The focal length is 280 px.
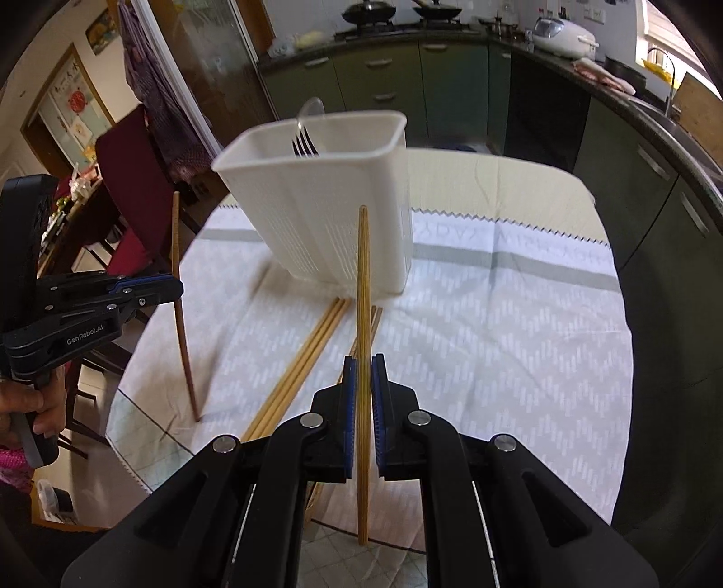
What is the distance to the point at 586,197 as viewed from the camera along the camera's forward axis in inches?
11.32

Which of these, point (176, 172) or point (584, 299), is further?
point (176, 172)

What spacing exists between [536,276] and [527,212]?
100 mm

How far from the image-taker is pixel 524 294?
24.1cm

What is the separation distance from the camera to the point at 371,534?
163 mm

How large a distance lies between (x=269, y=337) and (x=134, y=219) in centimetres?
96.4

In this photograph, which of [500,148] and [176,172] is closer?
[176,172]

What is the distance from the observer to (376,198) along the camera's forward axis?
6.48 inches

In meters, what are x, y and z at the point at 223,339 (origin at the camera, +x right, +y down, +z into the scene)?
(-0.153, 0.047, 0.286)

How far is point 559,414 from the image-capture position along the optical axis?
17.8cm

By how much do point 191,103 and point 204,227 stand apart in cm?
68.9

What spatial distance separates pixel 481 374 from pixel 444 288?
0.091 metres

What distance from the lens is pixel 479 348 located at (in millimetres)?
226

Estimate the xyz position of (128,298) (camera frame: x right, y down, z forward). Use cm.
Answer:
(-14.8, 0.0, 13.3)

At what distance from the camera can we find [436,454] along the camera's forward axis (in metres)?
0.064

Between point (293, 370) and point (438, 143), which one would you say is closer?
point (293, 370)

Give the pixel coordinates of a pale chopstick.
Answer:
[363, 290]

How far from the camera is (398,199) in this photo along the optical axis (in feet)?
0.571
